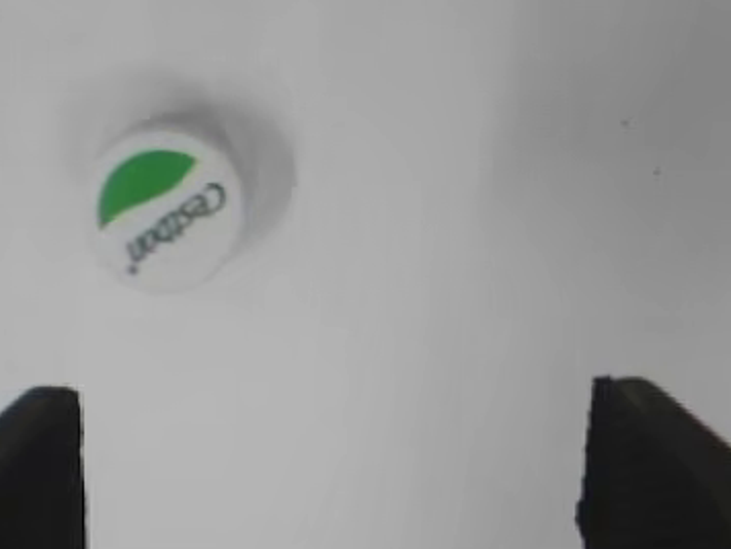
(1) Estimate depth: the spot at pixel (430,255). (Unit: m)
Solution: Roughly 0.193 metres from the viewpoint.
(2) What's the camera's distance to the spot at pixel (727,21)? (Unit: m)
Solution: That's 0.183 metres.
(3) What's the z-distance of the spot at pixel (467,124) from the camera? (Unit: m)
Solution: Maybe 0.186 metres.
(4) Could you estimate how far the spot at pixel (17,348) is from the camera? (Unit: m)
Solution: Somewhere near 0.195 metres.
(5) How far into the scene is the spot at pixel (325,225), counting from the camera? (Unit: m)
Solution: Around 0.190 metres.
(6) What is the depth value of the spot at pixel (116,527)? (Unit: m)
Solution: That's 0.206 metres.
